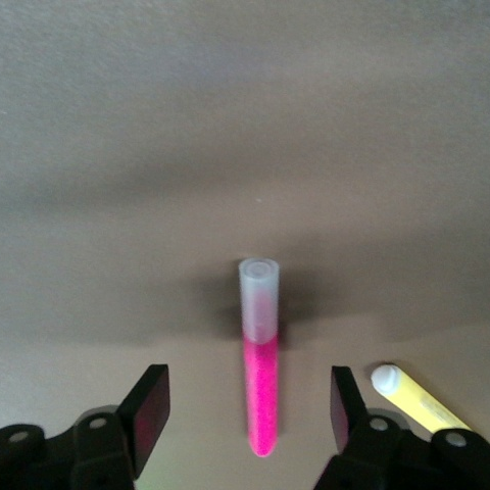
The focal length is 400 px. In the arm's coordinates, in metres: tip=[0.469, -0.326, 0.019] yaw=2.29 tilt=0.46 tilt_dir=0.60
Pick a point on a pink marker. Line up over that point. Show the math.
Pink marker: at (260, 393)
Spot straight below the gripper: (253, 363)
Offset right in the image ≈ 0.003 m
Offset up in the image ≈ -0.022 m
Image right, in the arm's axes = (cos(yaw), sin(yaw)) = (cos(2.29), sin(2.29)) = (-0.659, 0.752)
Image up, in the arm's axes = (-sin(yaw), cos(yaw)) = (-0.752, -0.659)
Move = offset right × image right + offset up × image up = 0.003 × (-0.659, 0.752) + (-0.022) × (-0.752, -0.659) = (0.015, 0.017) m
New position = tip + move = (0.469, -0.326) + (0.015, 0.017) = (0.484, -0.309) m
Distance to move = √(0.015² + 0.017²) = 0.023 m
Lined up already (within 0.02 m)? 0.023 ≥ 0.02, so no
